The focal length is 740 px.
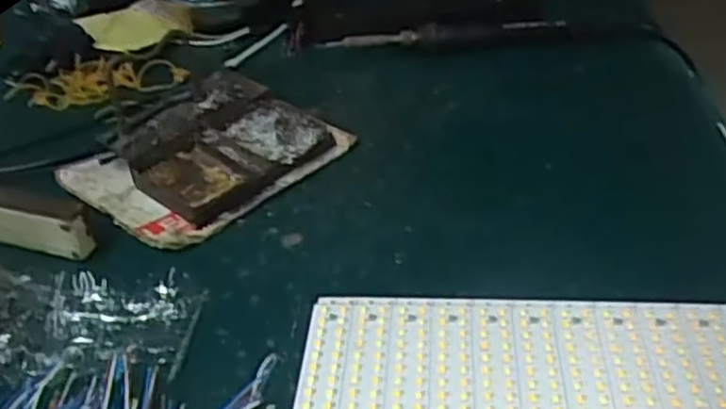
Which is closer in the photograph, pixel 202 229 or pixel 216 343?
pixel 216 343

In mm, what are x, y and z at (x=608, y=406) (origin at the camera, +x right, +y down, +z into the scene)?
(96, 79, 290)

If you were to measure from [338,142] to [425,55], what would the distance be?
0.136m

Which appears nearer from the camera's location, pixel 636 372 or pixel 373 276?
pixel 636 372

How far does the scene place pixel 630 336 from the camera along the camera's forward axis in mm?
318

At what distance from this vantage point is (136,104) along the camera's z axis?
53.4 cm

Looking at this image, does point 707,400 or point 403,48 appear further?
point 403,48

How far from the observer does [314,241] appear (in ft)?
1.320

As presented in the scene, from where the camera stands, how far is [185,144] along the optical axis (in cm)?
45.5

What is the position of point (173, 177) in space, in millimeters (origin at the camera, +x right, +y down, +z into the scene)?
(-113, -16, 440)

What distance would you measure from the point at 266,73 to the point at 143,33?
0.382ft

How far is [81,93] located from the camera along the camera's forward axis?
0.538 m

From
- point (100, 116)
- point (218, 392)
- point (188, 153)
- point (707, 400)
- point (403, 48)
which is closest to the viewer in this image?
point (707, 400)

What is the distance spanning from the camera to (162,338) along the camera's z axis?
1.117ft

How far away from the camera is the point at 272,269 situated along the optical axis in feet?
1.272

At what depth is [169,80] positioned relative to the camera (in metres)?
0.551

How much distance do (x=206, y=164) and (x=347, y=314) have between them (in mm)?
155

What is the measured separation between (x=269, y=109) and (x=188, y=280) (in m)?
0.161

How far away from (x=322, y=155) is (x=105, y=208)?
0.132 metres

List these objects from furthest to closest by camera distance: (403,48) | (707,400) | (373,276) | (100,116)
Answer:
(403,48)
(100,116)
(373,276)
(707,400)

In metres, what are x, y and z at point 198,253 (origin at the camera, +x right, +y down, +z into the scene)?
(-0.088, 0.026, 0.394)

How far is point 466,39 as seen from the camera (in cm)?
56.4

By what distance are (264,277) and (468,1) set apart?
34.0cm
